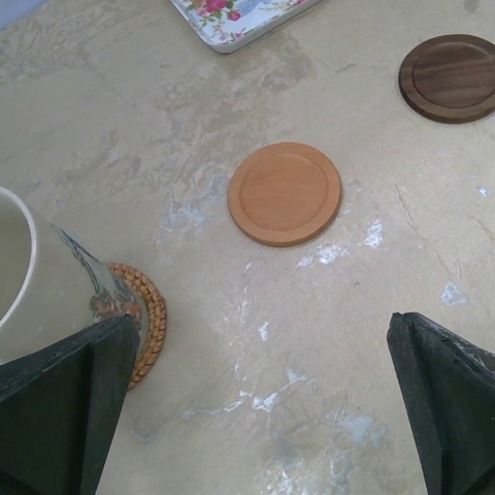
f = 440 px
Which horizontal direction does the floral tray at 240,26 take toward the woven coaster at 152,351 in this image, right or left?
Left.

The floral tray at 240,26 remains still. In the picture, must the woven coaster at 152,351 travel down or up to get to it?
Up.

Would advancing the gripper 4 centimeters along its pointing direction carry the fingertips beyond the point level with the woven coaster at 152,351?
Nope.

